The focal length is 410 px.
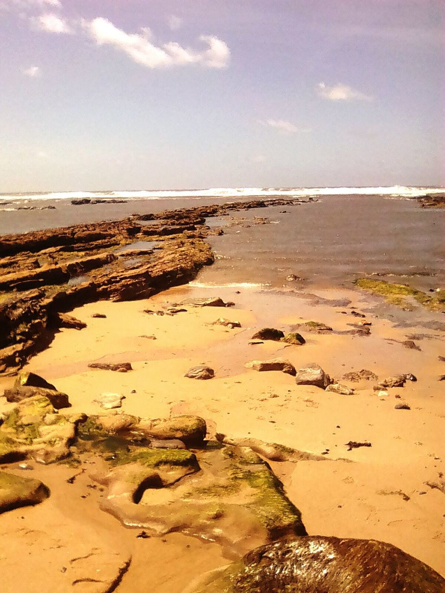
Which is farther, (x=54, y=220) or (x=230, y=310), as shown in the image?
(x=54, y=220)

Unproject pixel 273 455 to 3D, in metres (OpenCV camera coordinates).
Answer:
(0.73, 2.28, 5.89)

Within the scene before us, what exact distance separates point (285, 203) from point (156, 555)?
248 feet

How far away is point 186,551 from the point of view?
4008 mm

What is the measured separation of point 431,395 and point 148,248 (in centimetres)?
2271

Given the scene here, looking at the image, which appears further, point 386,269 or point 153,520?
point 386,269

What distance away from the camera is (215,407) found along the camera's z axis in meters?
7.51

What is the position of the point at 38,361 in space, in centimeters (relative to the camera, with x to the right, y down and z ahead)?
(-449, 158, 1004)

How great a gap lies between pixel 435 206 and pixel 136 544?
65020mm

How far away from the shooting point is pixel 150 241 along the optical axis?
105 ft

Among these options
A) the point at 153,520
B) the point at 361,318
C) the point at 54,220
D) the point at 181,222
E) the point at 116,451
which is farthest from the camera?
the point at 54,220

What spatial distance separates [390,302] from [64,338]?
38.2ft

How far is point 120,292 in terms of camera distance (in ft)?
54.4

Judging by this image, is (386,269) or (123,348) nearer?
(123,348)

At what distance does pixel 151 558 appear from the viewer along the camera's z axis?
3.92 metres

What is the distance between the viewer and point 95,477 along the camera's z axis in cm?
498

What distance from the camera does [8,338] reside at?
1020cm

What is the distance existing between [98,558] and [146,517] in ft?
2.19

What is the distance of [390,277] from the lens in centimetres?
1955

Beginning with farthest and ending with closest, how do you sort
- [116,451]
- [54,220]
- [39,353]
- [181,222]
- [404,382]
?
[54,220]
[181,222]
[39,353]
[404,382]
[116,451]

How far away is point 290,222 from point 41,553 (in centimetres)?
4269

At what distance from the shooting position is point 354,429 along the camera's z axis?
6730 millimetres

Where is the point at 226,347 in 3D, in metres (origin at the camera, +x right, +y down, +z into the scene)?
(0.12, 1.37, 11.13)
